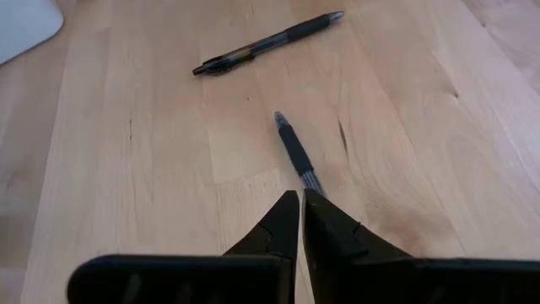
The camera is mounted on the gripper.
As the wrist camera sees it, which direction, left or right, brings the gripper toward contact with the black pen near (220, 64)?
left

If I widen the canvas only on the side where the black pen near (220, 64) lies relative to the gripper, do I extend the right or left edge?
left

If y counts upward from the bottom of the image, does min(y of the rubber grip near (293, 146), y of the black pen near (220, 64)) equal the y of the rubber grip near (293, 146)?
yes

